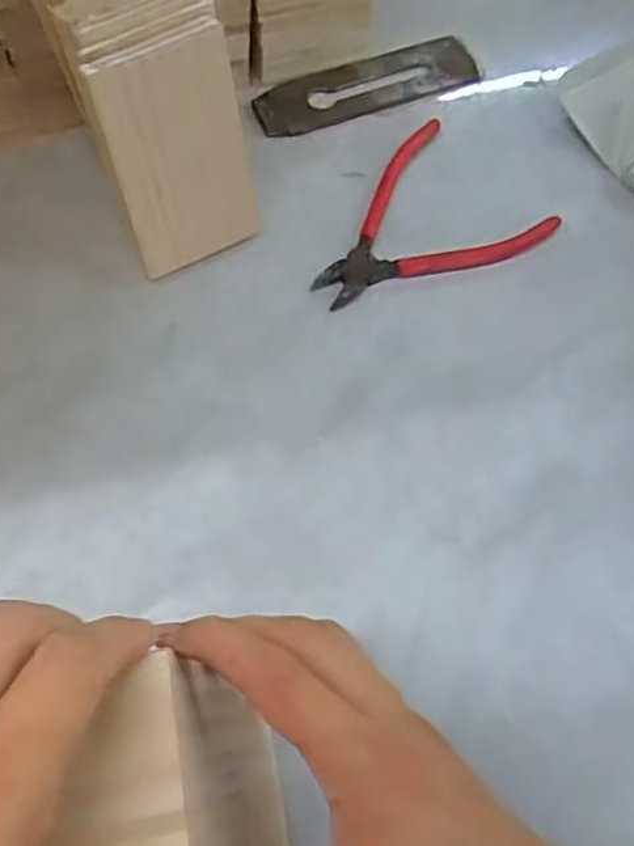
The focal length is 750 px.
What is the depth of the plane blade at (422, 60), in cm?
51.6
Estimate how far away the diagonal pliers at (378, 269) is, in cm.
46.2
